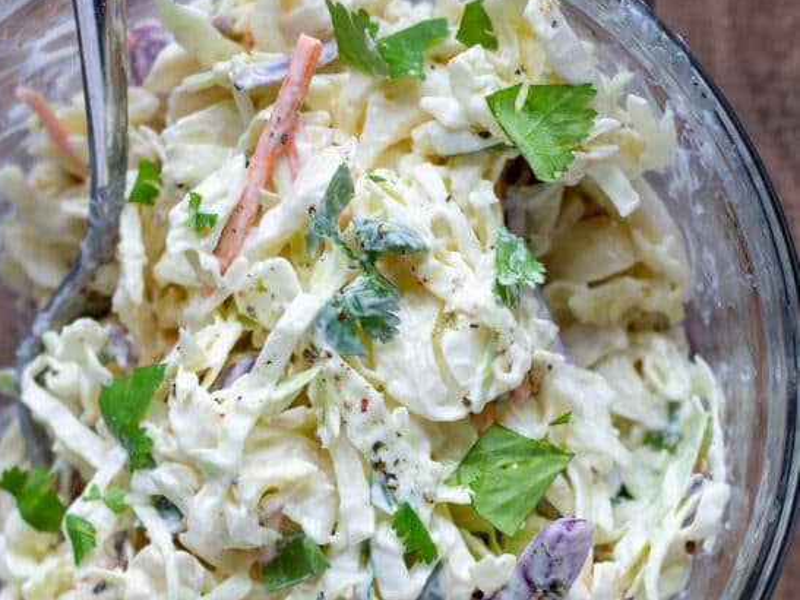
depth to the cilantro leaf located at (x=382, y=49) (cm):
41.7
point (x=579, y=523) distance from lens (cm):
40.4
measured depth of the shredded carrot located at (x=268, y=147) (cm):
41.3
point (x=462, y=410) depth from viewpoint (cm):
40.3
point (x=98, y=379) camera depth (cm):
43.2
point (x=727, y=596) z-depth (cm):
43.5
